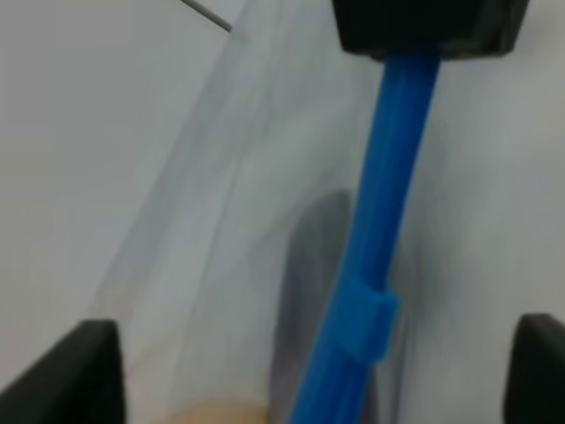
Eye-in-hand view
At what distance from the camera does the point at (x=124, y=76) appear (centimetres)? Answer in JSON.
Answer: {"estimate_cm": 45.7}
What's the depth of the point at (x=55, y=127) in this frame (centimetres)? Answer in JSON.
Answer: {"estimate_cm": 43.6}
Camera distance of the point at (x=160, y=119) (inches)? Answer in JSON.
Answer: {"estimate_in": 18.3}
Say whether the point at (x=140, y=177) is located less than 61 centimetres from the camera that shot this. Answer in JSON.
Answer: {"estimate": true}
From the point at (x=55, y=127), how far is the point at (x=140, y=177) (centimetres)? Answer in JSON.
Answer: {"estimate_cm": 5.7}
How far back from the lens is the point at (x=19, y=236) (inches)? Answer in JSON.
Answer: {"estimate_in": 16.6}
